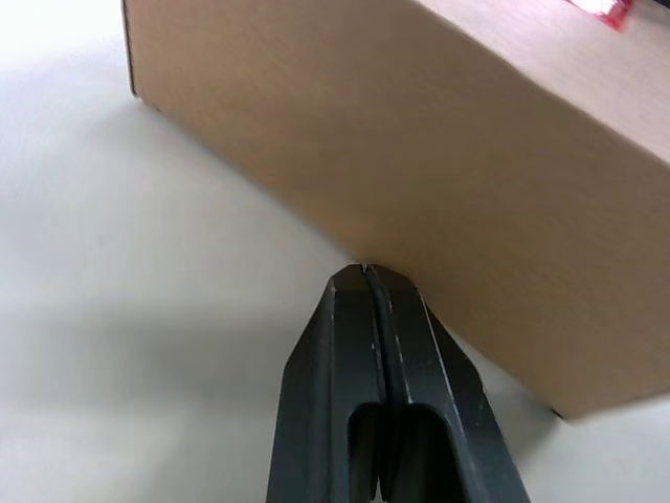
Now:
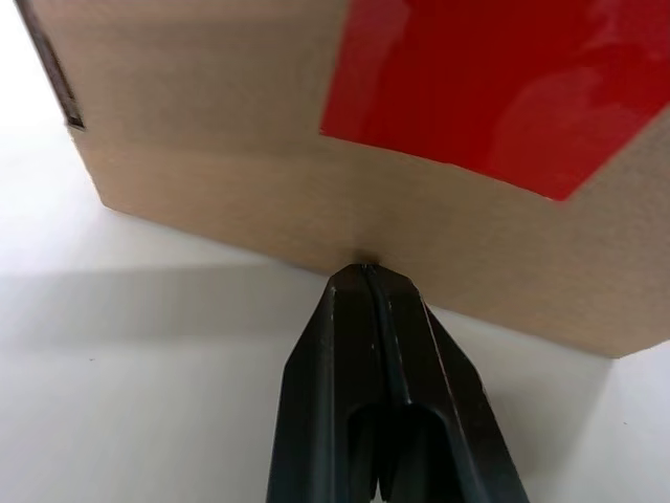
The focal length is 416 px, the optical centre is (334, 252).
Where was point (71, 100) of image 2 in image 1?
out of view
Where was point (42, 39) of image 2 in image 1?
out of view
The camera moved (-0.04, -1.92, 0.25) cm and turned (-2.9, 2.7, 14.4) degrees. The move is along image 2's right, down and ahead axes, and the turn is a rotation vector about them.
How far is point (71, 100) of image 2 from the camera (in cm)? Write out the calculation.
In image 1: out of view, so can't triangulate
Estimated depth ≈ 7.5 cm
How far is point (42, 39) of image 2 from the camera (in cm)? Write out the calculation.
In image 1: out of view, so can't triangulate
Estimated depth ≈ 6.6 cm
